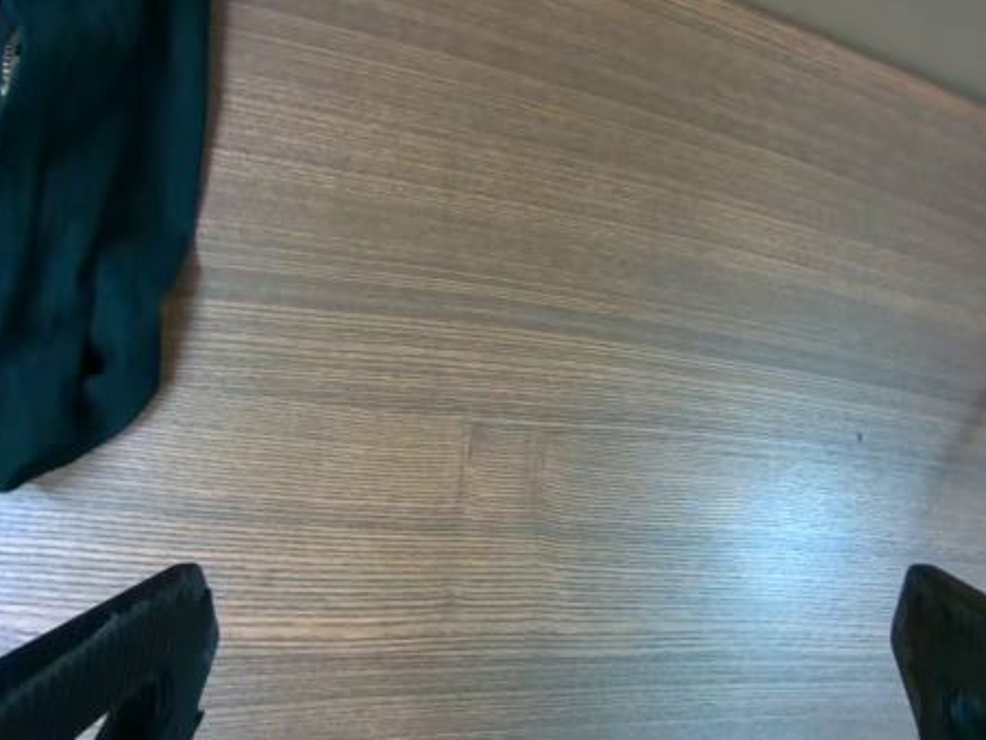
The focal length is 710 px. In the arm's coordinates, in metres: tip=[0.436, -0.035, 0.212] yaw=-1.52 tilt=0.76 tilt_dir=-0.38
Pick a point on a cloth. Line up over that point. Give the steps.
Cloth: pixel (33, 53)
Going straight down, the gripper lands at: (357, 535)
Offset right in the image ≈ -0.122 m
Offset up in the image ≈ 0.156 m
Image right, in the arm's axes = (cos(yaw), sin(yaw)) = (cos(-1.52), sin(-1.52)) = (0.051, -0.999)
Image up, in the arm's axes = (-sin(yaw), cos(yaw)) = (0.999, 0.051)
Move = offset right × image right + offset up × image up = -0.122 × (0.051, -0.999) + 0.156 × (0.999, 0.051) = (0.150, 0.130) m
Target = tip + move = (0.436, -0.035) + (0.150, 0.130) = (0.586, 0.095) m
Distance to move = √(0.150² + 0.130²) = 0.198 m
Lined up before the move (within 0.02 m)? 0.198 ≥ 0.02, so no
